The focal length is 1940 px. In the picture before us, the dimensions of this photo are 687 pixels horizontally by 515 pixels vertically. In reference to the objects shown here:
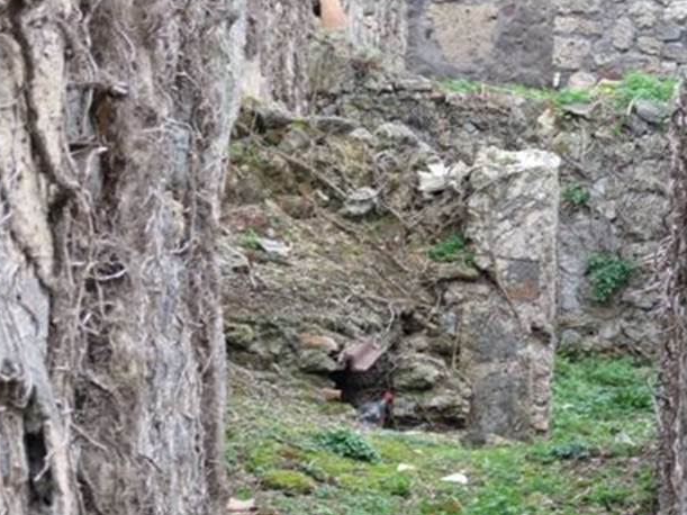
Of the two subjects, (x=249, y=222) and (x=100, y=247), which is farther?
(x=249, y=222)

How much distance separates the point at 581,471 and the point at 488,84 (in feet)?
16.8

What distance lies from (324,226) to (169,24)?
222 inches

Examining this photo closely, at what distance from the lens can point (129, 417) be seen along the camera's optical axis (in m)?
3.68

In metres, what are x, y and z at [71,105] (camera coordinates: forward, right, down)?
(3.50, -0.49, -0.27)

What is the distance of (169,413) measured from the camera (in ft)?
13.2

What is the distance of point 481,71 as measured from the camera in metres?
14.7

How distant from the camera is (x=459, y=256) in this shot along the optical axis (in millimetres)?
9356

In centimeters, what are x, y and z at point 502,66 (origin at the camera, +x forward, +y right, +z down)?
(1461, 120, -144)

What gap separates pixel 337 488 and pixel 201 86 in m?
3.10

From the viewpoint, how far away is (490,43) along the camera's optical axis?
14.7m

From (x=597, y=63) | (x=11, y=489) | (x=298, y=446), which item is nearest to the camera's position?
(x=11, y=489)

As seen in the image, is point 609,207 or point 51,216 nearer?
point 51,216

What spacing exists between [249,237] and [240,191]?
1.33 ft

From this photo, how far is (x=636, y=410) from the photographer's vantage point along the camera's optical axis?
31.0ft

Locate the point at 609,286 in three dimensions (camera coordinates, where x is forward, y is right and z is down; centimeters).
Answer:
(1075, 148, 16)

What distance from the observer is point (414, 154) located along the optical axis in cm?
998

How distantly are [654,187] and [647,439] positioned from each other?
3.03m

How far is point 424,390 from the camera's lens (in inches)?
363

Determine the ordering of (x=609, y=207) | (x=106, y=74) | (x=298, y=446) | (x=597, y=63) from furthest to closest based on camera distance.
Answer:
1. (x=597, y=63)
2. (x=609, y=207)
3. (x=298, y=446)
4. (x=106, y=74)

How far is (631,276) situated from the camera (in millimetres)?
10778

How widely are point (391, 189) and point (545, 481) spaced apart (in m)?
2.77

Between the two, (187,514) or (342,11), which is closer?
(187,514)
